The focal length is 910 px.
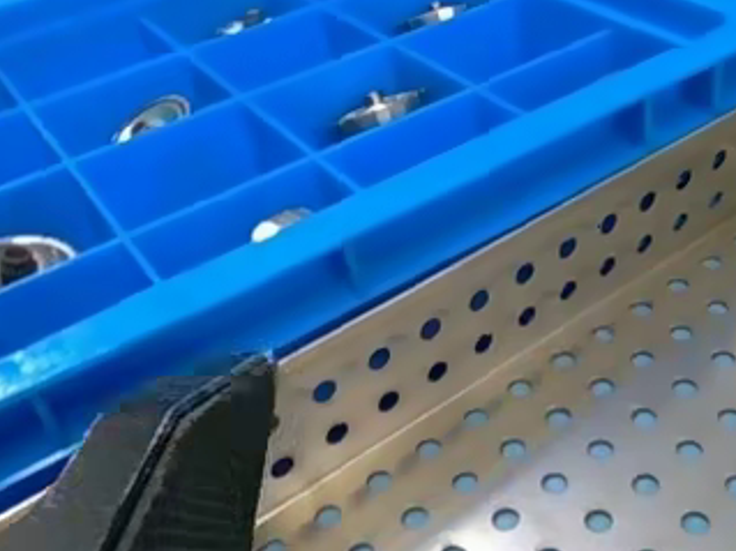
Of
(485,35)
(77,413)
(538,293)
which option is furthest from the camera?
(485,35)

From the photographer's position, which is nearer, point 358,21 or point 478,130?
point 478,130

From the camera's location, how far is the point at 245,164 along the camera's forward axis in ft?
0.981

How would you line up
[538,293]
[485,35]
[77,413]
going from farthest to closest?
[485,35], [538,293], [77,413]

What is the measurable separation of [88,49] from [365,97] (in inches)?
4.81

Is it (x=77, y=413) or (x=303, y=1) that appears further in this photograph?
(x=303, y=1)

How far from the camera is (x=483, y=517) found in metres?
0.201

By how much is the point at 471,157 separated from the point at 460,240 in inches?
0.79

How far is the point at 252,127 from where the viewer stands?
0.961 ft

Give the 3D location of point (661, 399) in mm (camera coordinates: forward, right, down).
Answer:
(217, 73, 31)

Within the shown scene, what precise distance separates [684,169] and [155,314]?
147 mm

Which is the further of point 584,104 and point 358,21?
point 358,21

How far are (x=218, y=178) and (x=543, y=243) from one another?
118 millimetres

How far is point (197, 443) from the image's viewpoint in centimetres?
8.1

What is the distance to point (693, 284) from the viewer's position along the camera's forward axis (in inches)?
9.75

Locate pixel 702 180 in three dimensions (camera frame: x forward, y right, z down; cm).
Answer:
(25.1, 9.6, -2.7)

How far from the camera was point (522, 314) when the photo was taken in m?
0.239

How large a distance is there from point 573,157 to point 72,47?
0.217m

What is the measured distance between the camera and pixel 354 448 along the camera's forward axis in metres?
0.219

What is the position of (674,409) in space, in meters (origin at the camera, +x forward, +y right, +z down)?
(0.214, 0.075, 0.033)

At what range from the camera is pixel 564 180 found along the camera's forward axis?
226 millimetres

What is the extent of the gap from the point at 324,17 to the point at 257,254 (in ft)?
0.565

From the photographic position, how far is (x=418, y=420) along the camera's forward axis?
0.227 meters
